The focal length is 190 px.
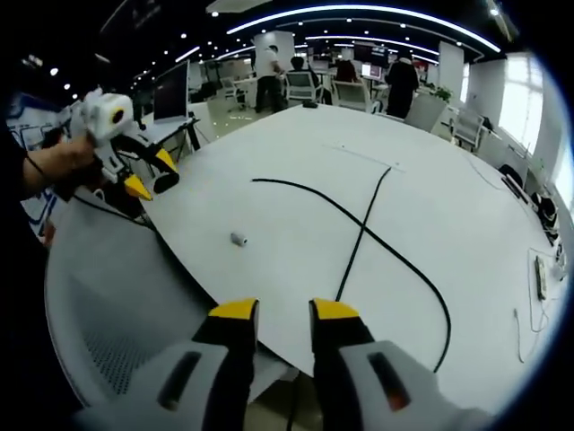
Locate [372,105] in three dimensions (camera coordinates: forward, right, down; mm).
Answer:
(1957, 1118, -1453)

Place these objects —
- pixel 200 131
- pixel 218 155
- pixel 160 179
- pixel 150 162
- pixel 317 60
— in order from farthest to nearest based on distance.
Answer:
1. pixel 317 60
2. pixel 200 131
3. pixel 218 155
4. pixel 160 179
5. pixel 150 162

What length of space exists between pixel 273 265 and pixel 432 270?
0.300 m

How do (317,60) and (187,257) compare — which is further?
(317,60)

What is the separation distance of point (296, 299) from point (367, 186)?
32.8cm

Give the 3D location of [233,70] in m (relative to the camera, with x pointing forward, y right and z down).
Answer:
(4.211, -1.580, -4.375)

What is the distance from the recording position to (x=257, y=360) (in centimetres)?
20.4

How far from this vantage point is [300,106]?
106.1 centimetres

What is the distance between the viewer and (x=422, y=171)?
0.487m

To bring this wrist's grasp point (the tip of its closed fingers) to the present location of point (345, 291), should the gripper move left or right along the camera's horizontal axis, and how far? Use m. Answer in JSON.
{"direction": "right", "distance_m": 0.088}

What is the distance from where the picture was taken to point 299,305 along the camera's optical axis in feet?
0.855

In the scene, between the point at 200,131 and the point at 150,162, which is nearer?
the point at 150,162

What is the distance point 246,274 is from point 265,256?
4.7 centimetres

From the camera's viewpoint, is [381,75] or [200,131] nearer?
[200,131]

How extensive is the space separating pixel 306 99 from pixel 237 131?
8.134 ft

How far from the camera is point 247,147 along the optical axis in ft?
2.133

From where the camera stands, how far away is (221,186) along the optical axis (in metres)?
0.489

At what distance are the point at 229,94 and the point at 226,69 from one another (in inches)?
55.48

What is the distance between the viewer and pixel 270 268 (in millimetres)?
311

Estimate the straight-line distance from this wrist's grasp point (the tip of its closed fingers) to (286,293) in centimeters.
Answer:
16.2

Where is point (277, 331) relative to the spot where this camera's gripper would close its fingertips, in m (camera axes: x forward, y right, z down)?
(0.108, -0.017, 0.102)

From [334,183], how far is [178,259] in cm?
40.1

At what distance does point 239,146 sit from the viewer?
0.664 m

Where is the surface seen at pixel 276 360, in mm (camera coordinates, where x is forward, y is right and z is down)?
(206, -14, 198)

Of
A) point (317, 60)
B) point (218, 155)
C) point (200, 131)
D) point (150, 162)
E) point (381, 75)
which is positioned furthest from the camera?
point (317, 60)

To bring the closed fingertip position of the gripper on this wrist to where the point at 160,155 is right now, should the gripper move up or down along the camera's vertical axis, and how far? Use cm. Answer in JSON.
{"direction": "up", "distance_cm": 15.6}

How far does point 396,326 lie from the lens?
0.214 meters
